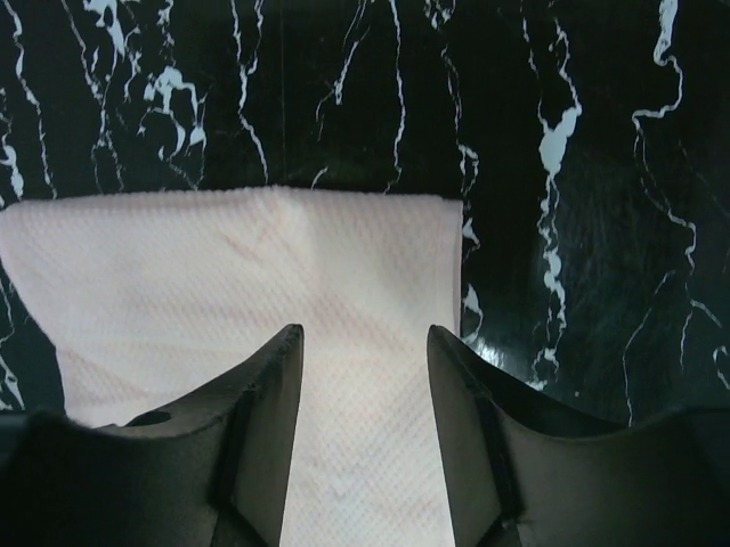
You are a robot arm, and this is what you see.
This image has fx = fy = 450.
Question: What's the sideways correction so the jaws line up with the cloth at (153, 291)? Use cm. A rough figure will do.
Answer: 12 cm to the left, more or less.

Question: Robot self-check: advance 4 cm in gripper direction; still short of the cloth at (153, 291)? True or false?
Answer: true

